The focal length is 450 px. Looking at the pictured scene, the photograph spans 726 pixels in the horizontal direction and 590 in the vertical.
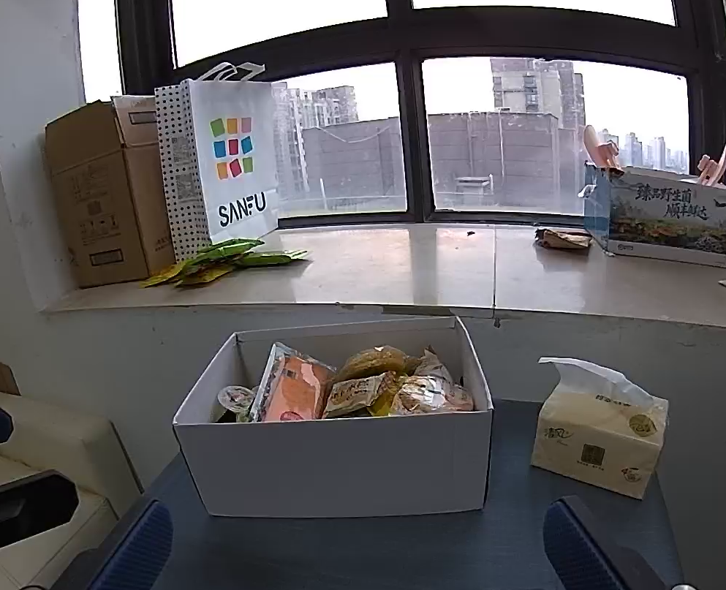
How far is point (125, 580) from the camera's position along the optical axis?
0.07 m

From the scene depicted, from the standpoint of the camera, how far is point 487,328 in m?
0.55

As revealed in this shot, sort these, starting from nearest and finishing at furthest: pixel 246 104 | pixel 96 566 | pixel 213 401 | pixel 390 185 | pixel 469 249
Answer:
pixel 96 566, pixel 213 401, pixel 469 249, pixel 246 104, pixel 390 185

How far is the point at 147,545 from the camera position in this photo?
86mm

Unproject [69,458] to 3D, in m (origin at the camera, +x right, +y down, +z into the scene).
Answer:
(-0.661, 0.338, 0.799)

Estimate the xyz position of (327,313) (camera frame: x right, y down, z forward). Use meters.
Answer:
(-0.048, 0.024, 0.605)

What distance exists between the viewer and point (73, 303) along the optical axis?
31.54 inches

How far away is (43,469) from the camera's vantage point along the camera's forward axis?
866mm

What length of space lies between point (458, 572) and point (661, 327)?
0.39 m

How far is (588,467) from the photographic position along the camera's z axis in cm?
39.4

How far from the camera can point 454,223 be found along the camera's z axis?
41.04 inches

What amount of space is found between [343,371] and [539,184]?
0.76 meters

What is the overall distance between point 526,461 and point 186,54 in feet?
4.36

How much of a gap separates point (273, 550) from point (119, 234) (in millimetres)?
737

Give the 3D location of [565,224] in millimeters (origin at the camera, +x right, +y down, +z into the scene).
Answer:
(476, -181, 986)

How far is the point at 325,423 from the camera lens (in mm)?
364

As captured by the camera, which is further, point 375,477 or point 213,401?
point 213,401

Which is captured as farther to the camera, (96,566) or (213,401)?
(213,401)

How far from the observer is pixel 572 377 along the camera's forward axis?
1.410 feet

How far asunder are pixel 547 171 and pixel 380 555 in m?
0.94

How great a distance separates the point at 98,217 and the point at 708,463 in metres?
1.20

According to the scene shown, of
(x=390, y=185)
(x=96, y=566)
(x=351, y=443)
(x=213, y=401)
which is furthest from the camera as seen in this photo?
(x=390, y=185)

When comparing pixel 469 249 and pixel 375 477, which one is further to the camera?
pixel 469 249
